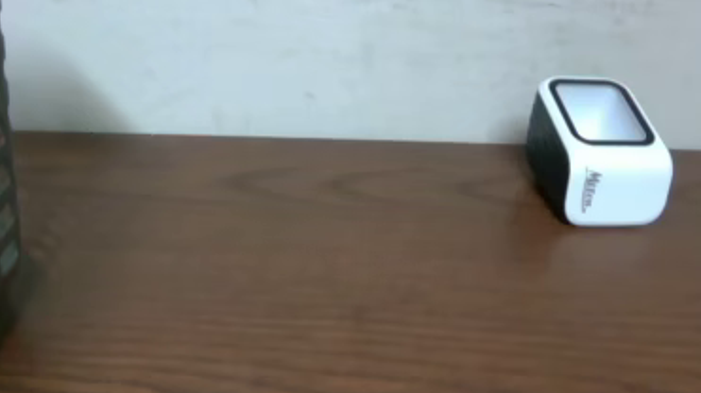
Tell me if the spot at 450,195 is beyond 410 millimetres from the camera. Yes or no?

Yes.

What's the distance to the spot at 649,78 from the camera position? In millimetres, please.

Roughly 625 millimetres.

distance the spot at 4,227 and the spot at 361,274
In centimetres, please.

Roughly 22.2 centimetres.

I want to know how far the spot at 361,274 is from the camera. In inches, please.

Roughly 16.8 inches.

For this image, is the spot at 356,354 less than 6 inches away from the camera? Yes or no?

No.

